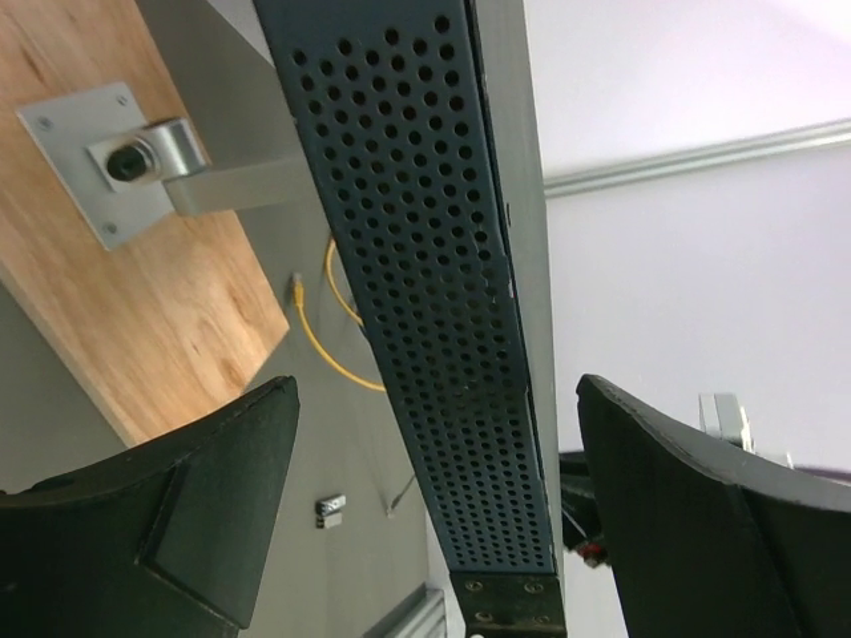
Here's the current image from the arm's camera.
**How far must you still advance to be level with the brown board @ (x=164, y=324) in inches?**
7.0

**how far is the silver bar @ (x=279, y=180) away from the gripper tips
Answer in inches.**
10.0

**I need to center on the brown board. Shift left or right?**
left

